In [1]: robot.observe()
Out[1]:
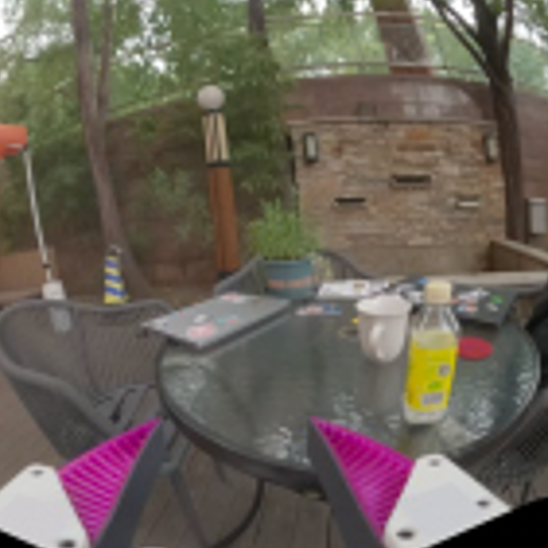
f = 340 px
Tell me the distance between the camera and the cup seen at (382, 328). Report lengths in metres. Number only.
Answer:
0.50
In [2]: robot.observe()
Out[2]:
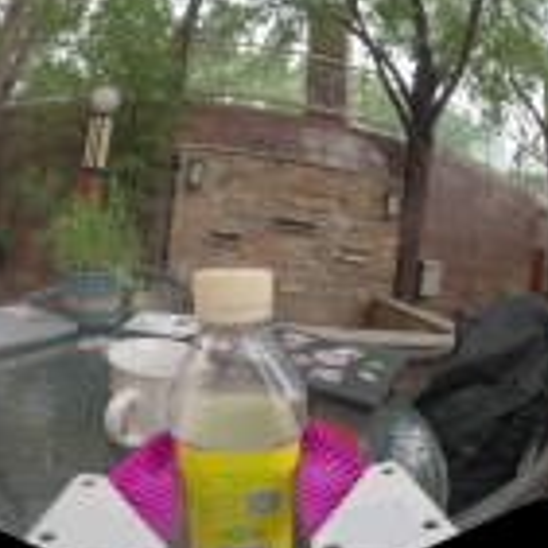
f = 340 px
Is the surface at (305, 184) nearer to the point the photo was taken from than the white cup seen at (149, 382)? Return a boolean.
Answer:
false
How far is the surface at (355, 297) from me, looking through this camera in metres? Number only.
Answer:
3.83
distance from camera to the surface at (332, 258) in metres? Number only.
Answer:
3.72
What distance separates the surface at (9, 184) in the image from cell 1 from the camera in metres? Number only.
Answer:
3.10
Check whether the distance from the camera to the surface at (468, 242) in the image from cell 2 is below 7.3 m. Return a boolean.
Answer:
true
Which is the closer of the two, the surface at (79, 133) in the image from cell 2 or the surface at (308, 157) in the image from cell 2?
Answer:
surface at (79, 133) in the image from cell 2
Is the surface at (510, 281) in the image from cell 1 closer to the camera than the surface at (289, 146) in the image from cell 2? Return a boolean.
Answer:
true
